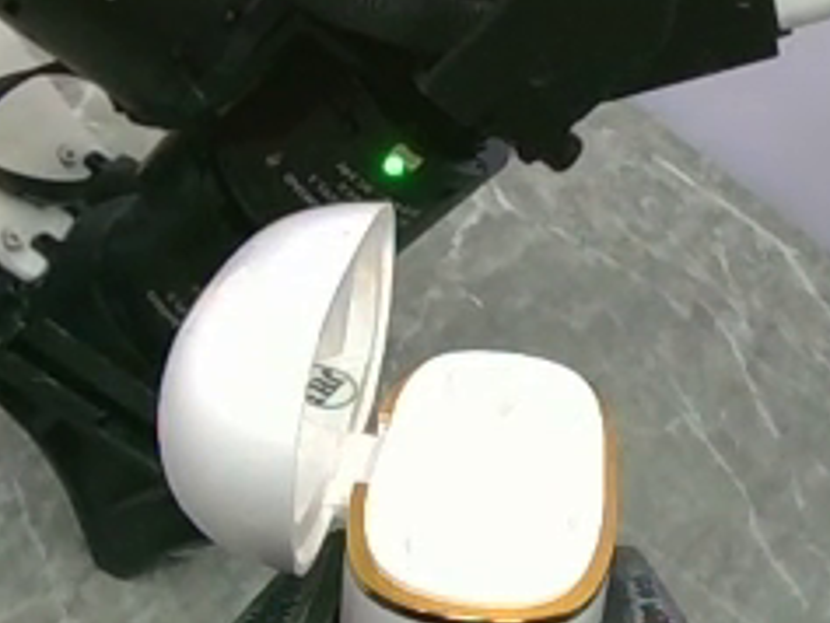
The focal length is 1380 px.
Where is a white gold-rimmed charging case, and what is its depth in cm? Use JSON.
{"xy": [471, 502], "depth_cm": 11.8}
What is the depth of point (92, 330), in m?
0.351
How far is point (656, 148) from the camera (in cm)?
81.5
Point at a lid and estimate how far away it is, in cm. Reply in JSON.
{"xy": [278, 348], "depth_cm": 11.4}
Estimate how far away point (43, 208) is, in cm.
36.2
